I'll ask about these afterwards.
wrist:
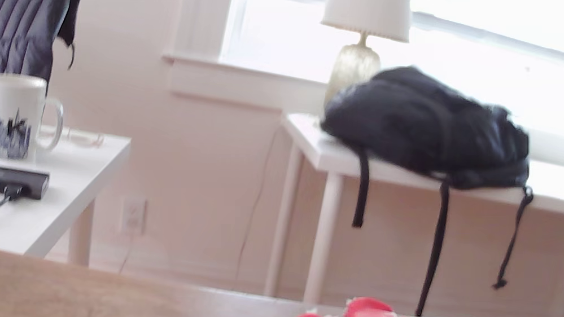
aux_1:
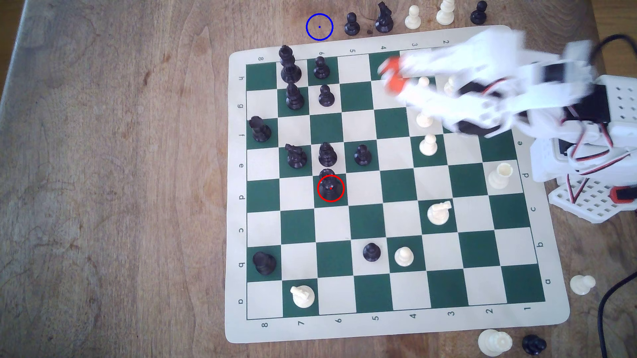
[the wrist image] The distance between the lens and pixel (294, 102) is 6.9 feet.
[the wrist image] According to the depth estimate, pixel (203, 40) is 6.7 feet from the camera.
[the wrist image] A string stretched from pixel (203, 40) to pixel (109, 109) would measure 1.2 feet.
